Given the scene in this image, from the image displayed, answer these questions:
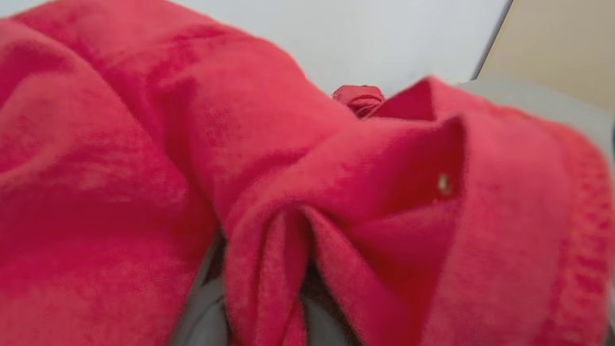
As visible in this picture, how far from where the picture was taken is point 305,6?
2.860ft

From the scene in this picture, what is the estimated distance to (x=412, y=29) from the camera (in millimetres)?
1240

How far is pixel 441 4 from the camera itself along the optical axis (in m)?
1.28

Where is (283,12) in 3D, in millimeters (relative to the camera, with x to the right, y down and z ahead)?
(-52, -335, 830)

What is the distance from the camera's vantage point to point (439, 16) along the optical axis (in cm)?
131.4

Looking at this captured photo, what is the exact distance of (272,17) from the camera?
818 mm

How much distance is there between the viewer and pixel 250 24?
784 millimetres

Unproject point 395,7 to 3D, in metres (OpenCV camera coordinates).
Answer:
(0.236, -0.450, 1.121)

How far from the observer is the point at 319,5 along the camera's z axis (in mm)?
903

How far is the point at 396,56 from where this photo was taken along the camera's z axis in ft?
4.11

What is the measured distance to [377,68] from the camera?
1212 millimetres
